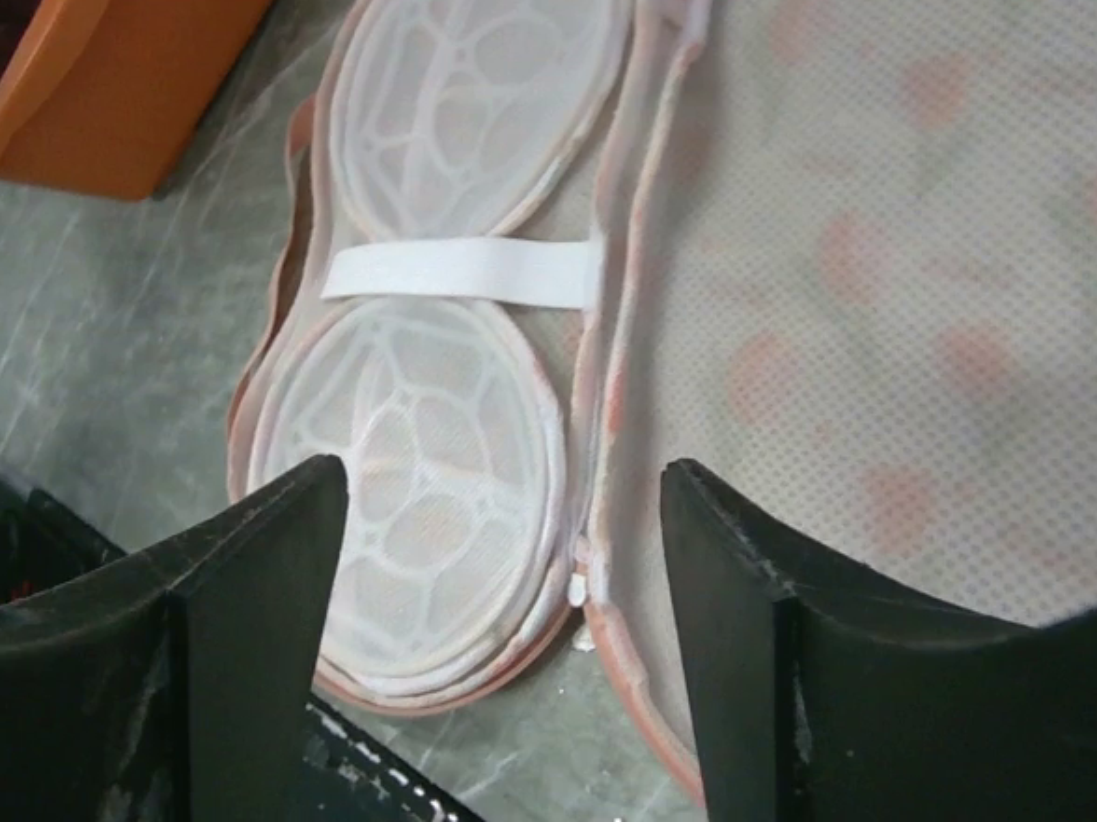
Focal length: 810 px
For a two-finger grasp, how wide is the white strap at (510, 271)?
Roughly 0.9 inches

